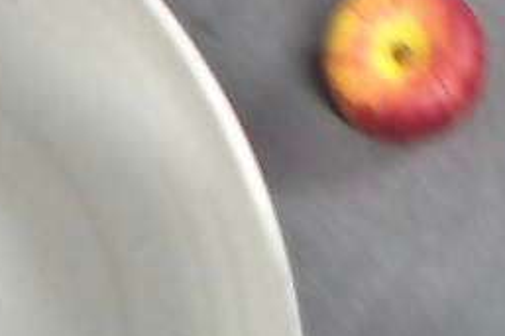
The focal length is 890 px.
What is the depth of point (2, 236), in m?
0.179
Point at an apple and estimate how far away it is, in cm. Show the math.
Location: (405, 42)
Endpoints: (323, 58), (484, 58)
Size in the image = 484 - 323 = 161 px
Physical size: about 7.6 cm
Distance from the camera = focal length * physical size / size in the image = 890 * 7.6 / 161 = 42.0 cm
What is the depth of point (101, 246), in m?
0.168
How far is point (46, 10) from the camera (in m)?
0.150
